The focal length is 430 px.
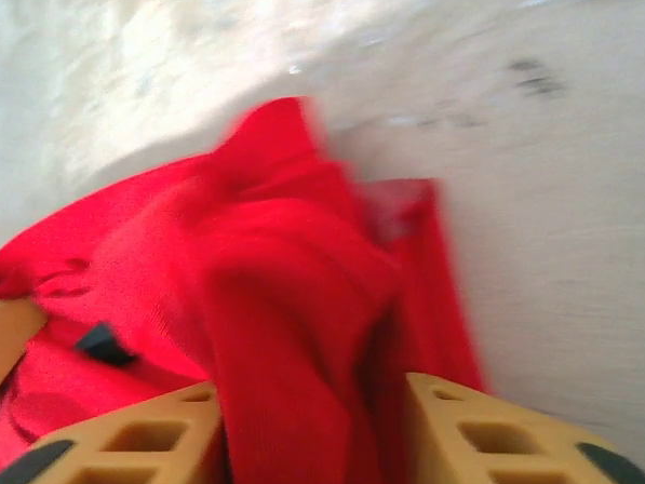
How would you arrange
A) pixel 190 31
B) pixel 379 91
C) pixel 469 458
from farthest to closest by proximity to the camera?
pixel 190 31
pixel 379 91
pixel 469 458

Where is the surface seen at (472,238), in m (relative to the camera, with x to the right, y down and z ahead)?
(0.035, -0.001, 0.099)

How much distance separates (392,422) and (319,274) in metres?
0.037

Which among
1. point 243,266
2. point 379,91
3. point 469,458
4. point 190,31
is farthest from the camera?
point 190,31

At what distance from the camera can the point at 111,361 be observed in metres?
0.155

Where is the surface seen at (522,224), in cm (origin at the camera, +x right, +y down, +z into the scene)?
(4.4, -0.4, 9.3)

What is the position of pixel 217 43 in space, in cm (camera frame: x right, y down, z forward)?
(-3.7, -7.0, 15.0)

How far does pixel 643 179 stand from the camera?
0.079 metres

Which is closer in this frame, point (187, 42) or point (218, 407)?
point (218, 407)

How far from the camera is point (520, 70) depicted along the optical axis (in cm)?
9.0

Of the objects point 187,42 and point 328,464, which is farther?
point 187,42

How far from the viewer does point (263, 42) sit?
5.35 inches

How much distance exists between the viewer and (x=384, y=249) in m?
0.105

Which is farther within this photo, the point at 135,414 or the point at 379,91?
the point at 379,91

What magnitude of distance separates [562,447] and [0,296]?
22.0 centimetres

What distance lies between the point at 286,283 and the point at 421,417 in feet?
0.115

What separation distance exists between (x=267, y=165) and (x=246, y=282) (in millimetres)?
41

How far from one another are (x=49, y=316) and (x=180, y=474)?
6.71 inches

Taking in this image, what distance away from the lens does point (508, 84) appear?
92 millimetres

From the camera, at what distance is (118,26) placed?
19.0 cm

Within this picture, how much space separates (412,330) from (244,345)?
40 millimetres

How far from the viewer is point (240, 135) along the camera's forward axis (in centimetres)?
11.4

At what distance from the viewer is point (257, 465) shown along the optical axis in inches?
2.77
